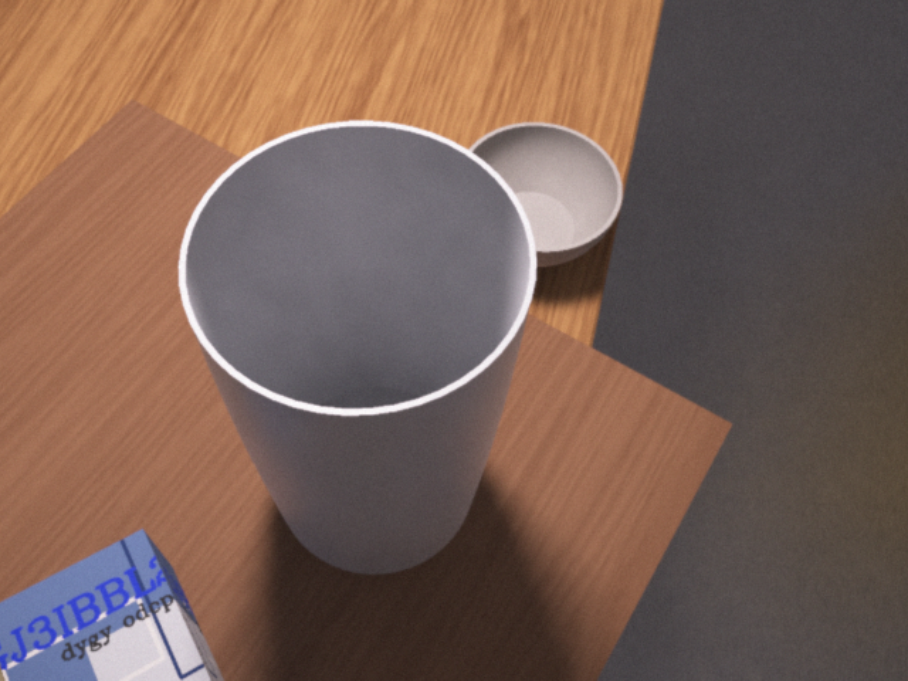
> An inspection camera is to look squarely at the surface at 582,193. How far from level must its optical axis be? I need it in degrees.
Around 35 deg.
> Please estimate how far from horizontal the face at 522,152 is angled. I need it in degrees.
Around 66 deg.
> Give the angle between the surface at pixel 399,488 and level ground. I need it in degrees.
Around 88 deg.
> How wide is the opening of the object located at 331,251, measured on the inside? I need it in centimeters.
Around 11.1 centimeters.
